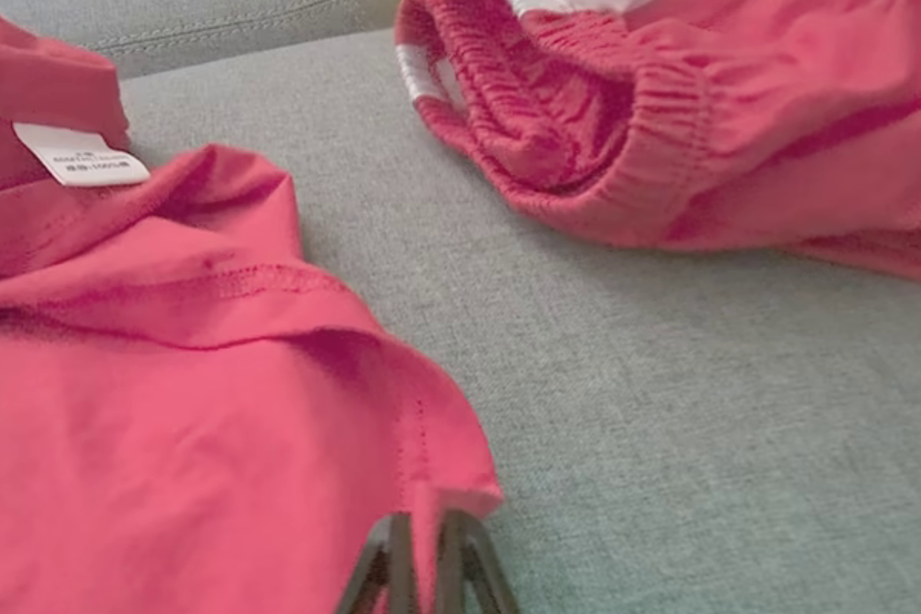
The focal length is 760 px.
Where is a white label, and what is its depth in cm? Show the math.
Pixel: (79, 157)
Edges: (32, 152), (147, 170)
Apparent span = √((147 − 32)² + (170 − 152)²) = 116 px
True span ≈ 2.8 cm
Distance = focal length × true span ÷ apparent span = 760 × 2.8 ÷ 116 = 18.3 cm
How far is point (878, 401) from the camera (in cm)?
16.0
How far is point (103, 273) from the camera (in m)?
0.163
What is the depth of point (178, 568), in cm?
12.8
